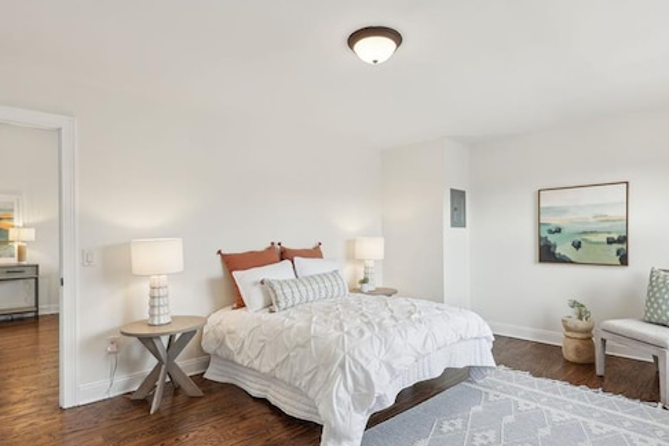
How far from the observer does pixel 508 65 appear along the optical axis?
9.39 ft

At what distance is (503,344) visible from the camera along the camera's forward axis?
169 inches

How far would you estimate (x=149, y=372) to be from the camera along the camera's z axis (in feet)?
11.0

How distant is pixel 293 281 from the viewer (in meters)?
3.46

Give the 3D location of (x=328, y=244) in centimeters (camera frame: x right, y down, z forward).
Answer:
(-7, 27, 478)

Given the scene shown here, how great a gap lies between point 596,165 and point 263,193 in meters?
3.53

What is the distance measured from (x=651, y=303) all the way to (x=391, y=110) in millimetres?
2868

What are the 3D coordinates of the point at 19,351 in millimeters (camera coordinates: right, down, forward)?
(-3517, 1455, 4498)

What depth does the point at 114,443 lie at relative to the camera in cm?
237

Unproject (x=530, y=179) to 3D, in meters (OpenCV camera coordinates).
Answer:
(2.32, -0.50, 4.55)

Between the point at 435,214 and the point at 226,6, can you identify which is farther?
the point at 435,214

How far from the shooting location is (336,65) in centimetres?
292

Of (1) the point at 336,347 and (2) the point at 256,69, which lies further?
(2) the point at 256,69

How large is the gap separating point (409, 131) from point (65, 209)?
3411 millimetres

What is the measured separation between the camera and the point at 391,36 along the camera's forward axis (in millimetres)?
2414

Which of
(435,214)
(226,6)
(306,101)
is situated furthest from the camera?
(435,214)

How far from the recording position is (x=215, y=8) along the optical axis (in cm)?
225

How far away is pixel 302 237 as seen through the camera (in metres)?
4.51

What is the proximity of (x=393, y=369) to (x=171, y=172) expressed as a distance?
101 inches

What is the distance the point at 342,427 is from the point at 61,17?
9.09 ft

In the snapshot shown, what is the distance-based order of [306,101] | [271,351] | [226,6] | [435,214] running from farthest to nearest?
[435,214] → [306,101] → [271,351] → [226,6]

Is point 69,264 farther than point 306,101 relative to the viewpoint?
No

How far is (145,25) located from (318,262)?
7.92ft
